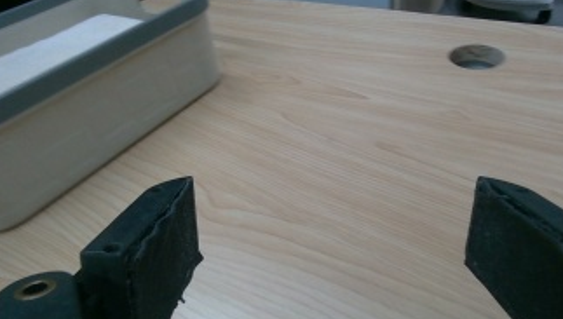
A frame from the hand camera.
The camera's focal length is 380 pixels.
Looking at this photo, is the spot at (213, 258) or the spot at (508, 40) farther from where the picture was taken? Format: JSON
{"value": "spot at (508, 40)"}
For this image, determine the depth of the spot at (441, 210). In cm, please. No need to be exact. Format: JSON
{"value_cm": 22}
Which lies at a shorter distance from the camera: the spot at (534, 199) or the spot at (81, 218)? Format: JSON
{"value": "spot at (534, 199)"}
Tell me the distance from the viewpoint to the spot at (178, 35). In cm, please. No need to be exact. Format: JSON
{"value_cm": 33}
Tell me how far into the scene the spot at (537, 75) sits, measured from the camera. In cm, please. No need to be exact. Format: JSON
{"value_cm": 31}
Next, the distance between the spot at (178, 35) and the spot at (508, 40). In cm, please. No need to be exact. Format: JSON
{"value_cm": 31}
